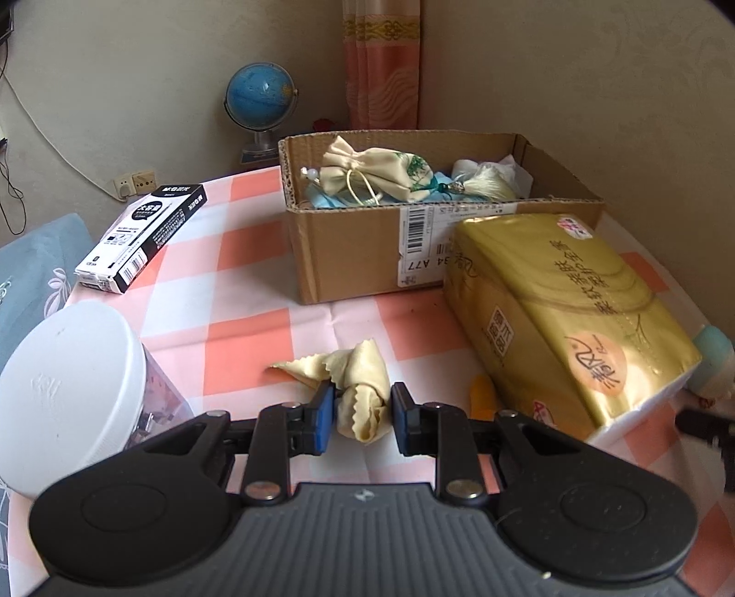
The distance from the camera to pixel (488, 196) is 0.24 m.
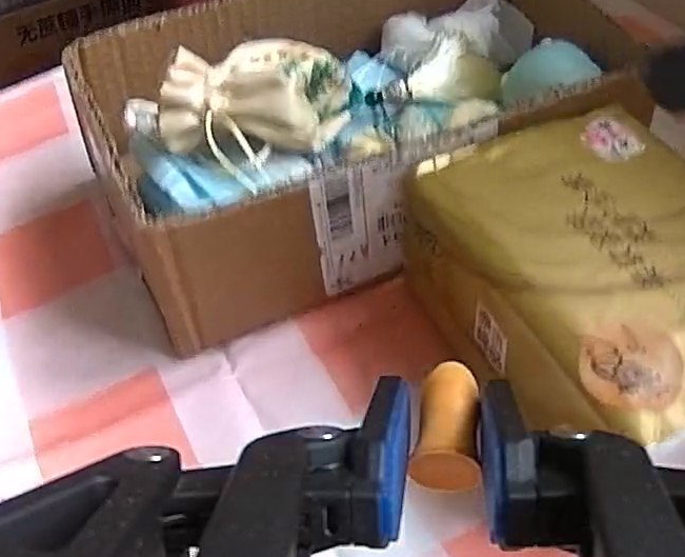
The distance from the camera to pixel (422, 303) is 0.30 m.
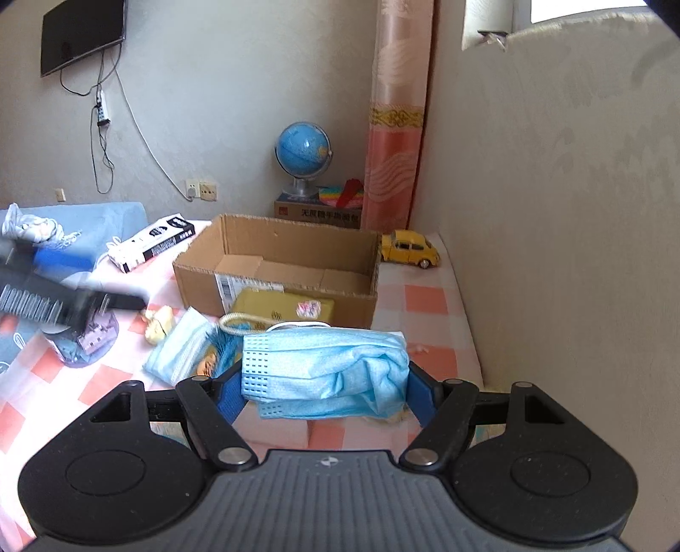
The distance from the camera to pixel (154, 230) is 0.50 m.
